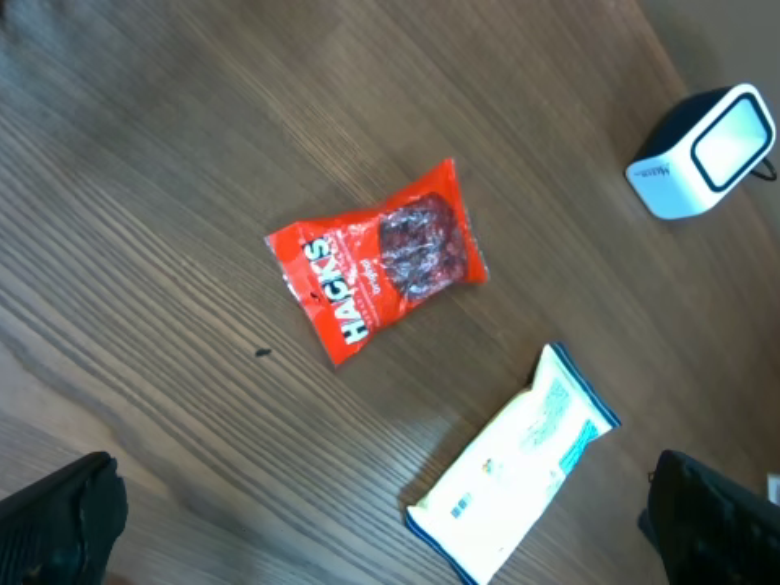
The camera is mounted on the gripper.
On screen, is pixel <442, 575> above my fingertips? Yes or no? No.
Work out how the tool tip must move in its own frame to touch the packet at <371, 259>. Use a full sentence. Move 0.5 inches to the left, 3.3 inches down and 12.2 inches forward.
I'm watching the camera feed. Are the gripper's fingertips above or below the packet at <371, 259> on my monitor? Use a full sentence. In the picture, the gripper's fingertips are below the packet at <371, 259>.
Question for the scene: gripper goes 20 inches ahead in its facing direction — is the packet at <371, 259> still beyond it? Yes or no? No
